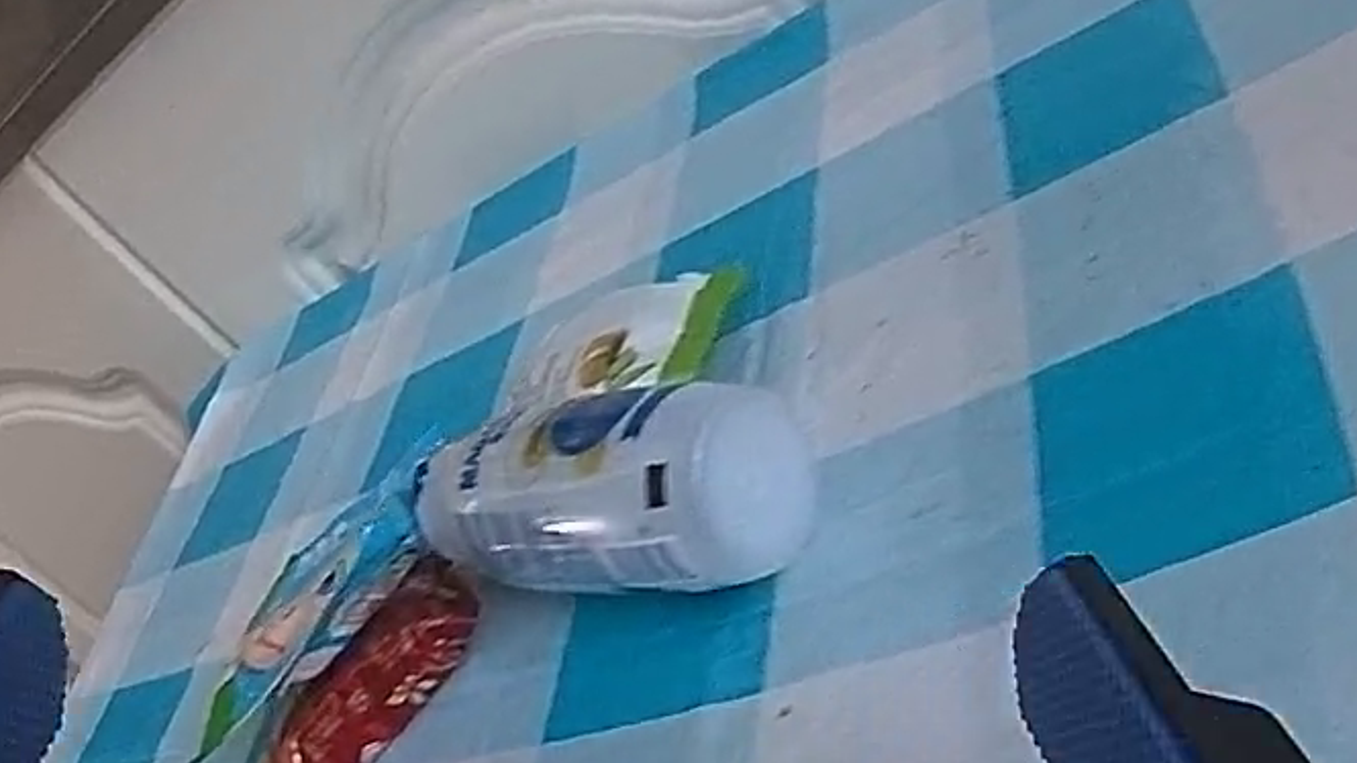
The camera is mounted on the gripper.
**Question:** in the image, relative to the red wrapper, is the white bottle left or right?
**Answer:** Right

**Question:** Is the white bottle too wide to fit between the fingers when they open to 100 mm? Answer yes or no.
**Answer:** No

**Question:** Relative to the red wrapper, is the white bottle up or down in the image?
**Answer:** Up

